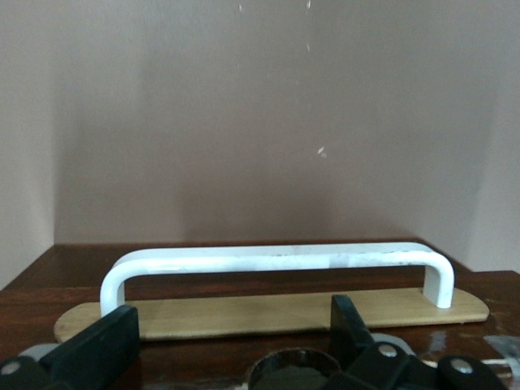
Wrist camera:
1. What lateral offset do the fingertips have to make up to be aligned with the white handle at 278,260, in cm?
right by 2.1
